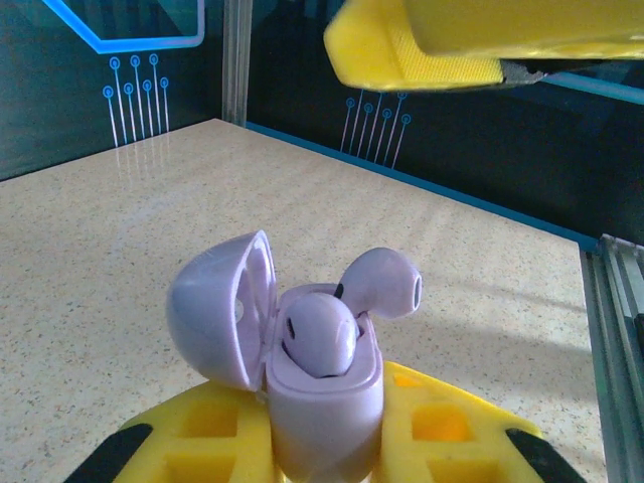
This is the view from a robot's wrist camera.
viewer distance to the lilac charging case at pixel <324, 398> (millimeters)	58
range to the surface at <311, 223> (millimeters)	524
viewer distance to the surface at <227, 52> (millimeters)	766
closer: the surface at <49, 397> or the surface at <308, 457>	surface at <308, 457>
depth to the surface at <21, 277> (millimeters)	366
d(the lilac charging case at pixel <324, 398>, the surface at <611, 116>) (millimeters)	685
